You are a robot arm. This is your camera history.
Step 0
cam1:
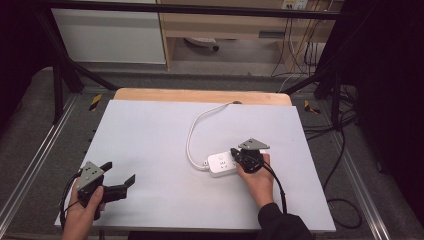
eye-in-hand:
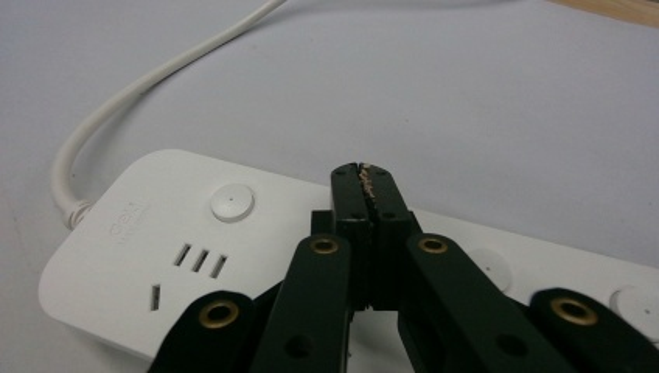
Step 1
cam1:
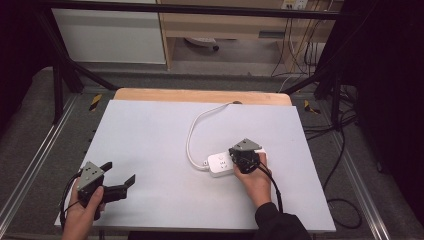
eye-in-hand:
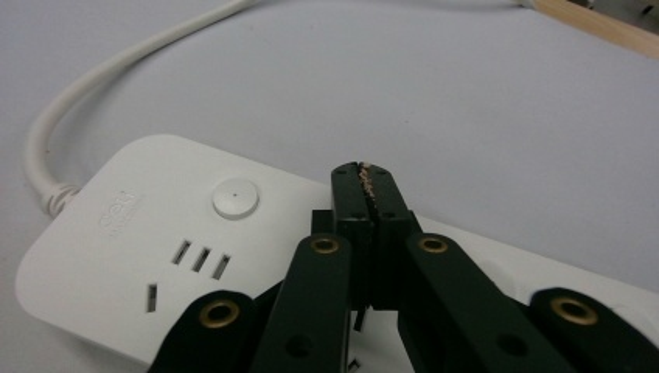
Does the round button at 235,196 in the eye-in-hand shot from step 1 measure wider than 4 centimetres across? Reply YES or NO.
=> NO
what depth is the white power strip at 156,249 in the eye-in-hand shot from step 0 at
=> 10.7 centimetres
